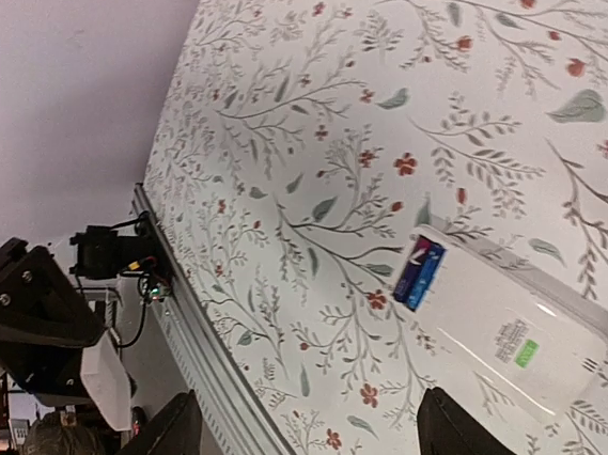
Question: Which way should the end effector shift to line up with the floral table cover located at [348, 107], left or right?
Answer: To bring the tool in line with the floral table cover located at [348, 107], nudge it right.

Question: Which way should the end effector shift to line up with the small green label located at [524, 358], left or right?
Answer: To bring the tool in line with the small green label located at [524, 358], nudge it right.

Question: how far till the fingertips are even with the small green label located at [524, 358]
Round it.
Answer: In the pointing direction, the distance still to close between the jaws and the small green label located at [524, 358] is 0.05 m.

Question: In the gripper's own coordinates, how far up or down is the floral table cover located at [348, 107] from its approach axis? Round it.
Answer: In the gripper's own frame, the vertical correction needed to align with the floral table cover located at [348, 107] is 0.05 m up.

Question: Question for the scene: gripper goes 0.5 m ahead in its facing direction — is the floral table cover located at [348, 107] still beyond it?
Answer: No

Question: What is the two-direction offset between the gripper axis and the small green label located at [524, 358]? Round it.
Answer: The in-plane displacement from the gripper axis to the small green label located at [524, 358] amounts to 0.11 m right and 0.04 m down.

